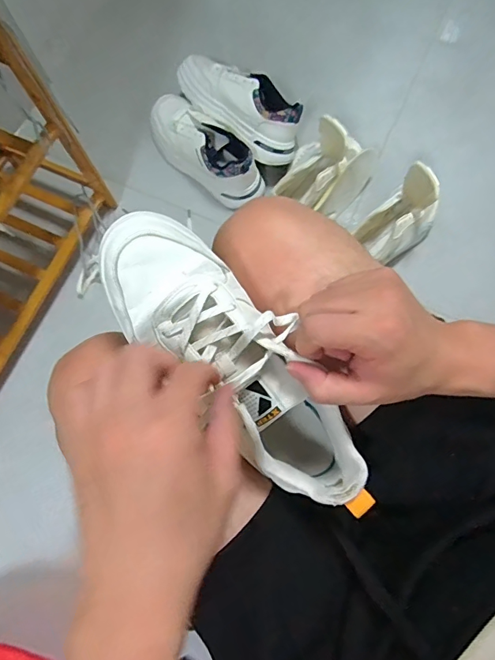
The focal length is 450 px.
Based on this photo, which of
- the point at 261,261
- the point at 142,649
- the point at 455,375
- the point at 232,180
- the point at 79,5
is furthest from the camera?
the point at 79,5

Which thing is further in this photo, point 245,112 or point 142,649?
point 245,112

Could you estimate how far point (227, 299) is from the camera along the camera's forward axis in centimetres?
34.6

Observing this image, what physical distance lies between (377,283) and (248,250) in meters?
0.125

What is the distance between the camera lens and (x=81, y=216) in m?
0.851

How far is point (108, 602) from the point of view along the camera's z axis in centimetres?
21.8

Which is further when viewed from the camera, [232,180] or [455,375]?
[232,180]

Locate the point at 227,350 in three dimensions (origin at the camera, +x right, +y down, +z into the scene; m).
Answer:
(-0.016, 0.016, 0.352)

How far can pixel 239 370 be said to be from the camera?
13.79 inches

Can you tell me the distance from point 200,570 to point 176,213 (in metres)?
0.781

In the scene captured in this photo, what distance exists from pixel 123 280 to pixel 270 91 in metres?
0.701

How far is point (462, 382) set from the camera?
32.9 centimetres

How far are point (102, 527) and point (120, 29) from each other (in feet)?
4.460

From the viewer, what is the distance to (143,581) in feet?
0.718

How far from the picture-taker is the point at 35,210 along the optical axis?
0.896 meters

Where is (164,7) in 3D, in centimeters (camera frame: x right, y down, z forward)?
(-23.2, -90.3, 125.1)

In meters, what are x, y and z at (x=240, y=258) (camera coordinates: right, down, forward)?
(-0.006, -0.064, 0.400)

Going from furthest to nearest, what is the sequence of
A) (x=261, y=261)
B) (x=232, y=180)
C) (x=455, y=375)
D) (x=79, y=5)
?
(x=79, y=5), (x=232, y=180), (x=261, y=261), (x=455, y=375)

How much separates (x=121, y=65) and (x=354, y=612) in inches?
53.30

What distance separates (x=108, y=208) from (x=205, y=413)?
779mm

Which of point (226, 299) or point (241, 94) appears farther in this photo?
point (241, 94)

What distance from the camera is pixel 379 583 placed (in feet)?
1.144

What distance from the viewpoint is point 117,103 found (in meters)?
1.211
